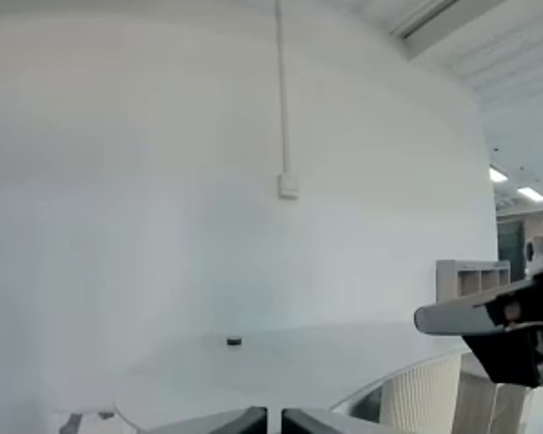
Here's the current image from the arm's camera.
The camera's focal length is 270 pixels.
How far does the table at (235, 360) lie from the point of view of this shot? About 653 millimeters
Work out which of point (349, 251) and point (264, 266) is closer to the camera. Point (264, 266)
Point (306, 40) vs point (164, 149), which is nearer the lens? Point (164, 149)
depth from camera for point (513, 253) About 1966 millimeters
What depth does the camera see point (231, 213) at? About 1019 millimeters
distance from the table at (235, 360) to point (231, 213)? About 539 millimeters
